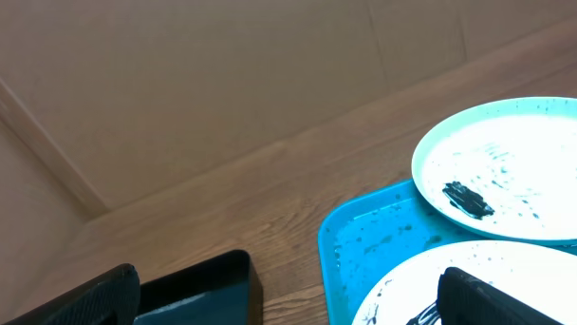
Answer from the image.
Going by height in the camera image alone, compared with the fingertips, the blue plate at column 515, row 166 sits higher.
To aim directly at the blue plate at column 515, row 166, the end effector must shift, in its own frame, down.
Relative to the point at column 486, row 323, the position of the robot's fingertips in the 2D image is higher.
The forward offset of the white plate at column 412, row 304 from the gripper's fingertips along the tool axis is 0.10 meters.
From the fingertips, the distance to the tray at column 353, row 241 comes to 0.24 meters.
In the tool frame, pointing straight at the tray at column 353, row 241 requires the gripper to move down.
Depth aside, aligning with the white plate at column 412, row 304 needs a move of 0.10 meters to the right and 0.12 meters down.
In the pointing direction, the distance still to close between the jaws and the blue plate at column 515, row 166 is 0.19 meters.
